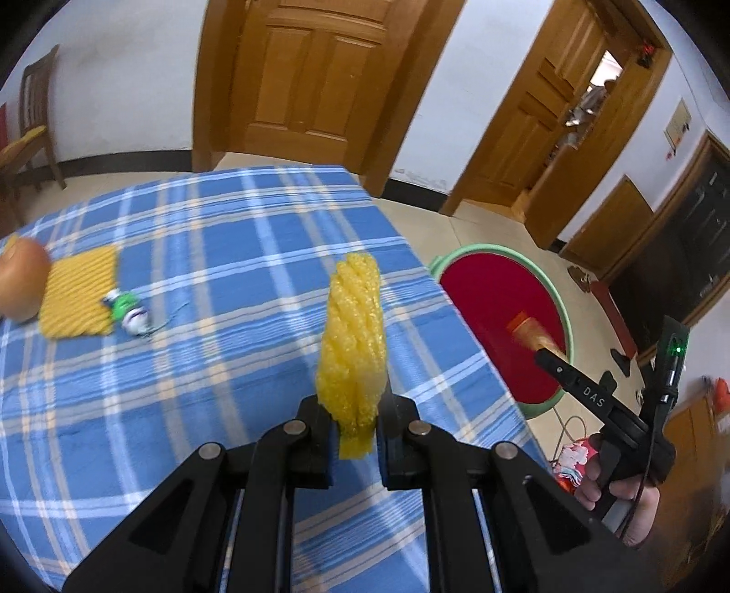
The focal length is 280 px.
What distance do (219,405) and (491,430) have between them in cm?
20.4

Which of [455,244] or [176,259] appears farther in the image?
[455,244]

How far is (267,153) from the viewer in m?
1.321

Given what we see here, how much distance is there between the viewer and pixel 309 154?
4.442ft

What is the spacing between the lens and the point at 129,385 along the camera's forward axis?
13.3 cm

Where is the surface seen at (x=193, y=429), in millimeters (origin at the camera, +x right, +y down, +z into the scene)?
(-103, 78, 136)

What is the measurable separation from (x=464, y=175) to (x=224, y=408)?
1472 mm

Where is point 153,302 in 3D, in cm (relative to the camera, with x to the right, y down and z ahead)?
(-16.0, 0.0, 17.3)

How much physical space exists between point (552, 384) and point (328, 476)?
1.199ft

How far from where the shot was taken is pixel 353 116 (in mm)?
1193

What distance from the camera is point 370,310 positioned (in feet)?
0.334

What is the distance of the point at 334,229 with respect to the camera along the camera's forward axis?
28.1 cm

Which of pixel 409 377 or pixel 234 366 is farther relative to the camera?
pixel 409 377

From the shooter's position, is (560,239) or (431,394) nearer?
(431,394)

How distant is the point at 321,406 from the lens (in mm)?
89

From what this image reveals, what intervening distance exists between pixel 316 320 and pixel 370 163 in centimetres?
127.3

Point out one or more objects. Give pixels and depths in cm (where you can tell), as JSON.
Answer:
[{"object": "packet", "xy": [525, 330]}, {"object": "bin", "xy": [502, 250], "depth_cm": 37.0}, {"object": "flat yellow foam net", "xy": [78, 297]}, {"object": "round brownish fruit", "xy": [18, 283]}, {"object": "yellow foam fruit net", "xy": [354, 338]}, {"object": "blue checked tablecloth", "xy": [205, 228], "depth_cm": 23.0}]

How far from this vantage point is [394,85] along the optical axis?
102.6 centimetres
